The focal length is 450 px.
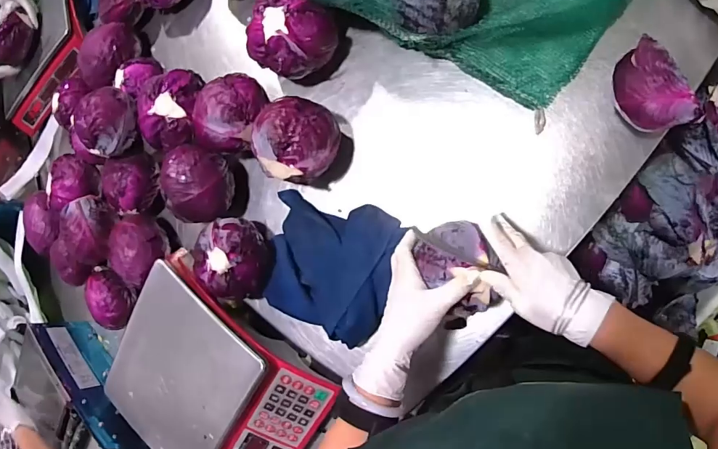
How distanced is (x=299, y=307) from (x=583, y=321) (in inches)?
14.20

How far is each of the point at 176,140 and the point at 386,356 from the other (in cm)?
42.7

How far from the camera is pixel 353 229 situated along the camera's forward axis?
0.592m

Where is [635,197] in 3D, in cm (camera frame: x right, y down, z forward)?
(48.0, -3.3, 67.5)

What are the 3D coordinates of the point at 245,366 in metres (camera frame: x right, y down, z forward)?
(-0.145, 0.179, 0.529)

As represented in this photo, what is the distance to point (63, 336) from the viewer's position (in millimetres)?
702

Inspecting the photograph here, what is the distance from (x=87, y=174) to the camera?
70.4 centimetres

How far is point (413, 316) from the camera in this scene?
0.444m

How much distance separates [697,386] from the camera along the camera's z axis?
295 mm

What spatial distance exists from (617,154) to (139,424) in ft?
2.667

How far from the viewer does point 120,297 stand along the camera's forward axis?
680mm

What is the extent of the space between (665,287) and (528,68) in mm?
484

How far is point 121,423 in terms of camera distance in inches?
24.79

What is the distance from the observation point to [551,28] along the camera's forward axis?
48.7 cm

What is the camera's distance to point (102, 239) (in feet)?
2.145

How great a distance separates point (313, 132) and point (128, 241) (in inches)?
13.47

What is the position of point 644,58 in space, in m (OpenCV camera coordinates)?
(0.383, -0.216, 0.482)
